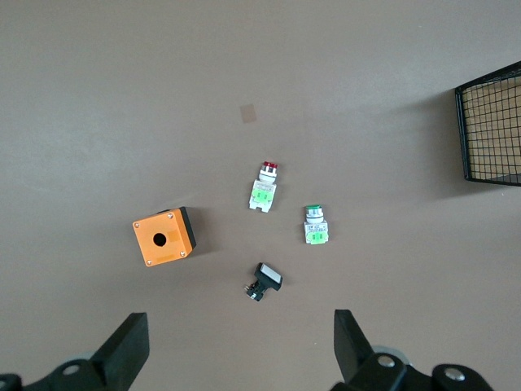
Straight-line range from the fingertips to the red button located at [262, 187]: 36.7cm.
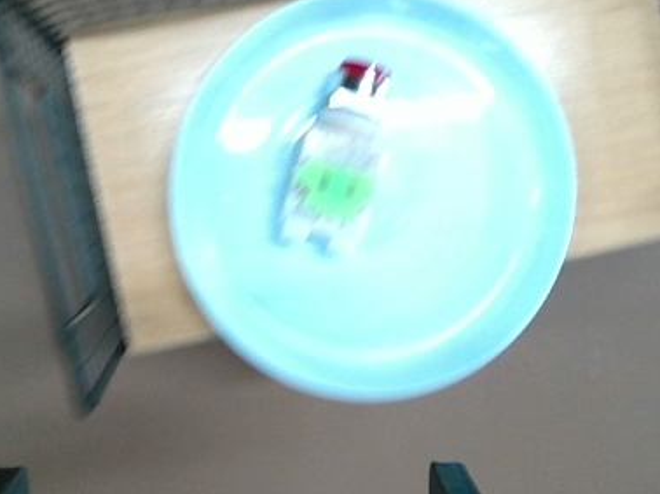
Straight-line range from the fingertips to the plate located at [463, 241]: 19.0cm.
